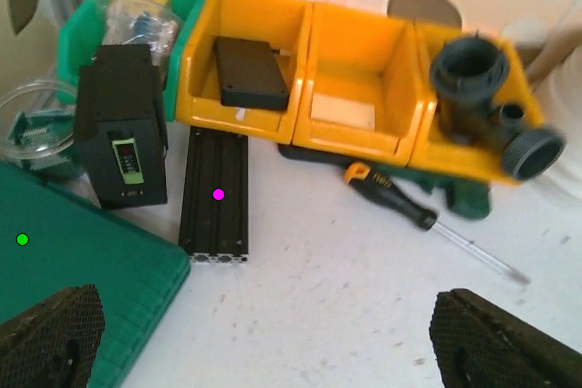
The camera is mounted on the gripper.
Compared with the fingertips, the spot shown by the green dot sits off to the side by 7 in left.
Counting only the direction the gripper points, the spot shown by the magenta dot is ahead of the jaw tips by 10 in.
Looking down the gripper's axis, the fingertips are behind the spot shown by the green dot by 6 in.
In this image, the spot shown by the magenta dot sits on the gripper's left.
